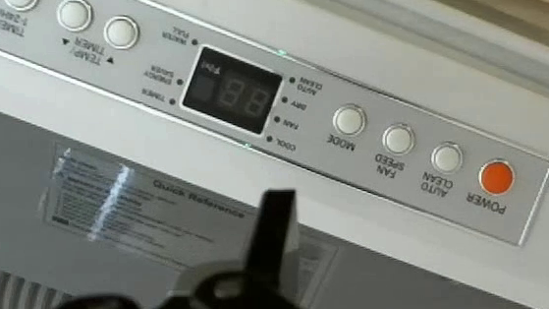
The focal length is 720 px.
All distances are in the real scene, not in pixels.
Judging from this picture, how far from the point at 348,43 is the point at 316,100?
3.1 cm

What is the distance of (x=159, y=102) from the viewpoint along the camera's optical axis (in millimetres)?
353

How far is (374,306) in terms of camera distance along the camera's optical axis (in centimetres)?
40.3

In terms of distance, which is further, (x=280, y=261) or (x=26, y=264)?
(x=26, y=264)

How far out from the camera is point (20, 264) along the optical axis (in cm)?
44.1

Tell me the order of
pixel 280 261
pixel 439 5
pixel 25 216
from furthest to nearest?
pixel 25 216 > pixel 439 5 > pixel 280 261

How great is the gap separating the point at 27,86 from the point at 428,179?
19.7cm

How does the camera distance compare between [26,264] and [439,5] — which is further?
[26,264]

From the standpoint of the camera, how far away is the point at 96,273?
1.418 feet

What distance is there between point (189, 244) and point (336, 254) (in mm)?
81

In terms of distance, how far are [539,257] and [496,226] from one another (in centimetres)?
2.7

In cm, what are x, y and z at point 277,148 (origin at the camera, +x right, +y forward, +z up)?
(0.2, 35.4, 0.3)

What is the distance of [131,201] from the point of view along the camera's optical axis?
1.304 feet

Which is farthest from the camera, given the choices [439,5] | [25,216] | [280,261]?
[25,216]

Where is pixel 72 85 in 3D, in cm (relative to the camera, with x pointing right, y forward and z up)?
(-9.5, 35.4, 3.3)

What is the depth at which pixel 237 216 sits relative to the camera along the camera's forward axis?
15.33 inches

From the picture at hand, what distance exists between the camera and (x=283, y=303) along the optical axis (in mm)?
113

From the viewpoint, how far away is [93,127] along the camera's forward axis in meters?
0.36

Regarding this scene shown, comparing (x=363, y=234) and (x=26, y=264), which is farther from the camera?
(x=26, y=264)

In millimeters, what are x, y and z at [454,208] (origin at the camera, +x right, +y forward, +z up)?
(90, 355, -27)

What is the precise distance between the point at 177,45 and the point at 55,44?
56mm

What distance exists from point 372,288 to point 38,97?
0.647 feet

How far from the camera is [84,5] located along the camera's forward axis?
0.34 meters
